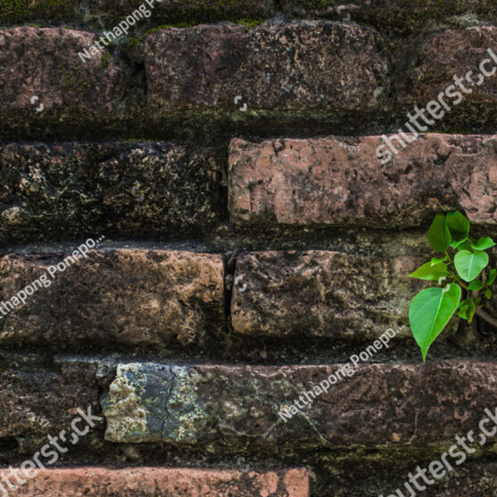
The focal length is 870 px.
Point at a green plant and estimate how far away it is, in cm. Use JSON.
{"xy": [451, 277], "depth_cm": 54.0}
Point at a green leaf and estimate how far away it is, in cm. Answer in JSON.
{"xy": [432, 313], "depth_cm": 52.5}
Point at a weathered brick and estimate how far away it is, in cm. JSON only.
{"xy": [322, 419], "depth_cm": 54.2}
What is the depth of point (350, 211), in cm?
54.6
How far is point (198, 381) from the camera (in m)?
0.546
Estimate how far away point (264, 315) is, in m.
0.546
